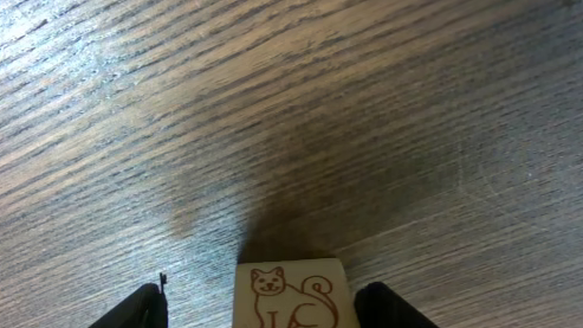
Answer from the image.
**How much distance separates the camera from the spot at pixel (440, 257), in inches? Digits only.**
4.6

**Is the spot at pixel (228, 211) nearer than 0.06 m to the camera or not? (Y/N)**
N

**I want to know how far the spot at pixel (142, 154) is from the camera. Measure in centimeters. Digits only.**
9.6

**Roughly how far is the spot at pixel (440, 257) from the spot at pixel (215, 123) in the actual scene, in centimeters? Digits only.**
7.7

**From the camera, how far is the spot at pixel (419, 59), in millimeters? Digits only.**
91

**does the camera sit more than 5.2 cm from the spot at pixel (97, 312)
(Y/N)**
Y

